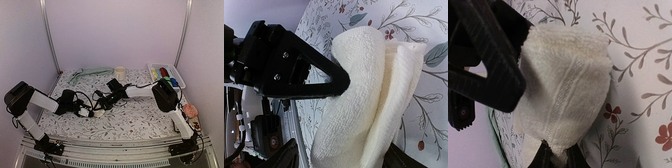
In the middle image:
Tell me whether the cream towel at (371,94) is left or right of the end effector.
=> right
